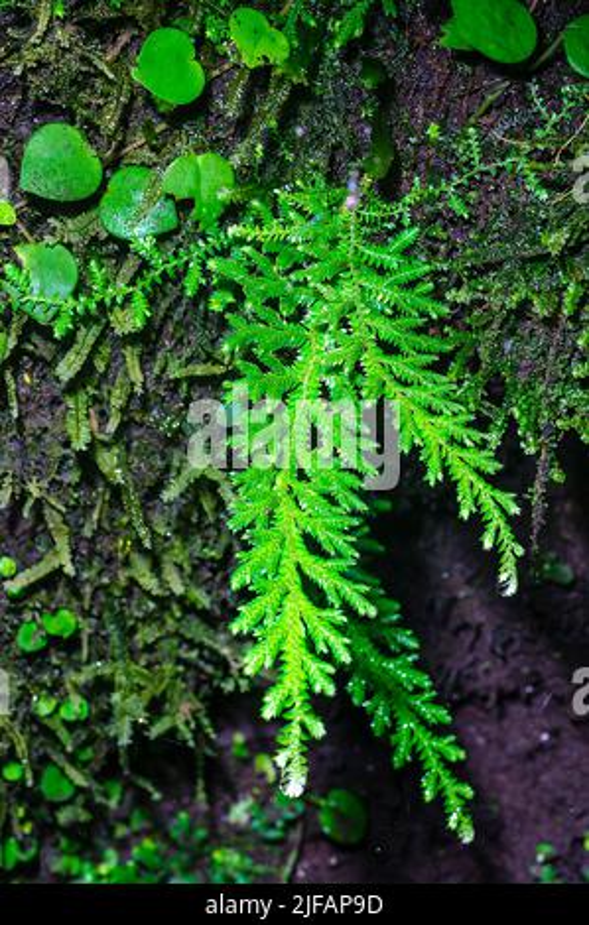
How wide must the gripper open to fit around the green frond @ (x=408, y=711)? Answer: approx. 1.2 centimeters
Sanity check: how long is the bright green foliage @ (x=337, y=353) really? Answer: approx. 9.4 centimeters
depth from camera for the bright green foliage @ (x=337, y=353) Answer: approx. 20.2 centimeters
